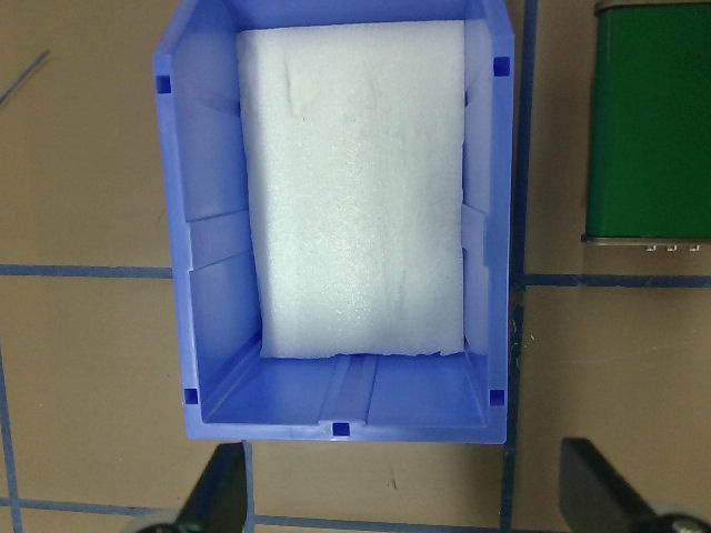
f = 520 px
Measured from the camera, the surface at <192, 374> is 12.9 inches away.
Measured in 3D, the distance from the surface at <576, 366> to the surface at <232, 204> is 12.4 inches.
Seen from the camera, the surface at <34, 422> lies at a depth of 19.7 inches.
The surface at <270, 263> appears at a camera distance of 16.5 inches.
